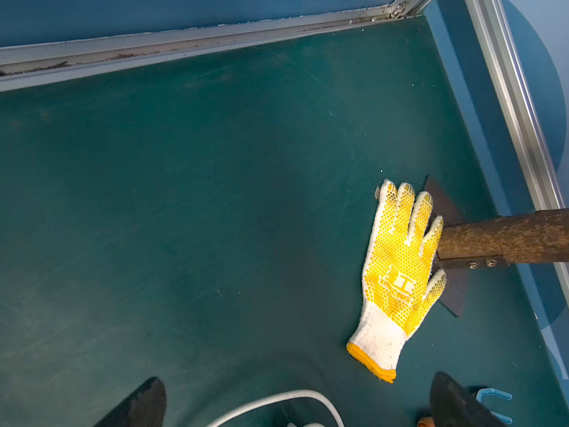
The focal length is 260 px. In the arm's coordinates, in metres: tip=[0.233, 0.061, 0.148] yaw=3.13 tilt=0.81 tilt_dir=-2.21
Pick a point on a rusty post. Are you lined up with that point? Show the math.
Rusty post: at (558, 234)
Where the gripper would land, going straight down: (206, 322)
Offset right in the image ≈ 0.303 m
Offset up in the image ≈ 0.072 m
Image right, in the arm's axes = (cos(yaw), sin(yaw)) = (cos(3.13), sin(3.13)) = (-1.000, 0.012)
Image up, in the arm's axes = (-sin(yaw), cos(yaw)) = (-0.012, -1.000)
Move = offset right × image right + offset up × image up = 0.303 × (-1.000, 0.012) + 0.072 × (-0.012, -1.000) = (-0.304, -0.068) m
New position = tip + move = (0.233, 0.061) + (-0.304, -0.068) = (-0.071, -0.007) m
Length of the move = √((-0.304)² + (-0.068)²) = 0.312 m
Lined up (within 0.02 m)? 0.312 ≥ 0.02, so no
